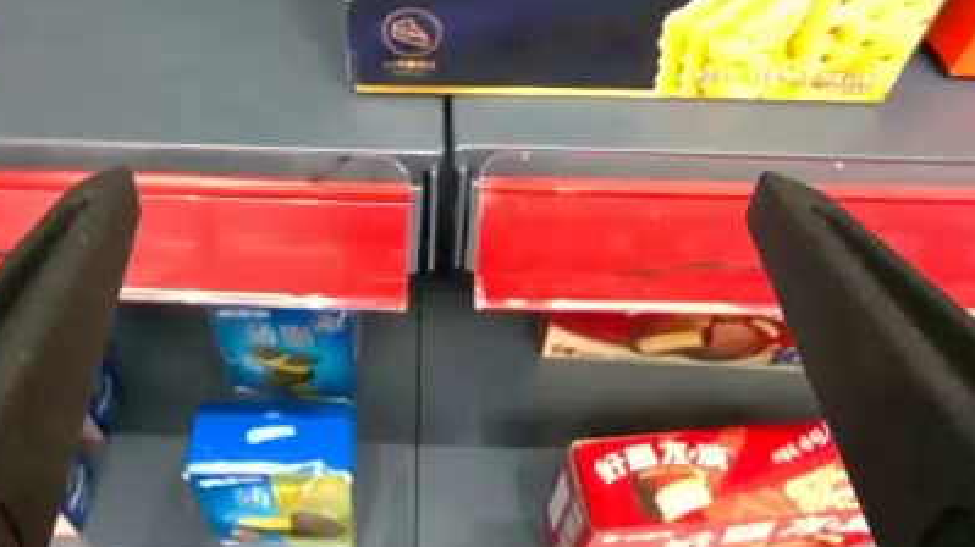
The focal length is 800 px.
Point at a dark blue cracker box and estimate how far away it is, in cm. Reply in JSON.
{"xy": [274, 450], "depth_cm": 48.4}
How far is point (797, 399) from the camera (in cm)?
62.7
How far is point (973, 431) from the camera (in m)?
0.079
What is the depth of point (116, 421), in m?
0.634
